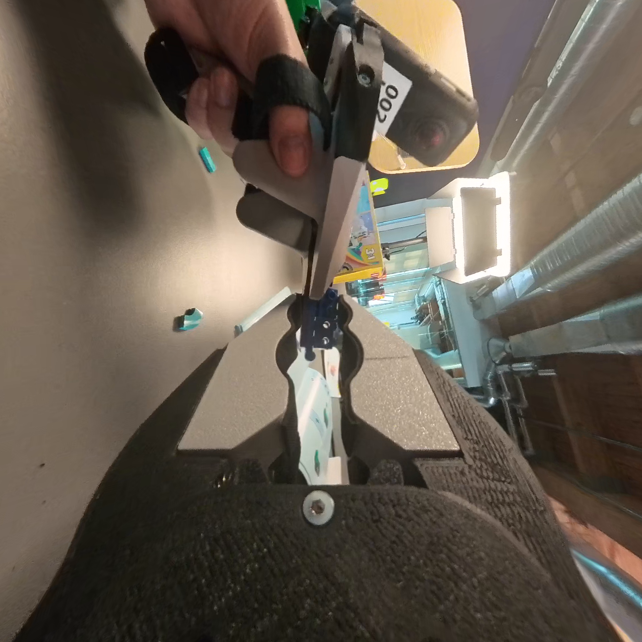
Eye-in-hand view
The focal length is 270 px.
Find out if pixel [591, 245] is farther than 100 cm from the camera yes
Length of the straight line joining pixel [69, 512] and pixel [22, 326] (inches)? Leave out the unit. 2.4
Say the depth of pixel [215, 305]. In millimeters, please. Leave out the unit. 190
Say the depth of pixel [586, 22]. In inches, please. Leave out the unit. 75.4
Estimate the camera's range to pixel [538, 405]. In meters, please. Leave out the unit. 3.976
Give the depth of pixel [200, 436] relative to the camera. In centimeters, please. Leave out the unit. 6.7
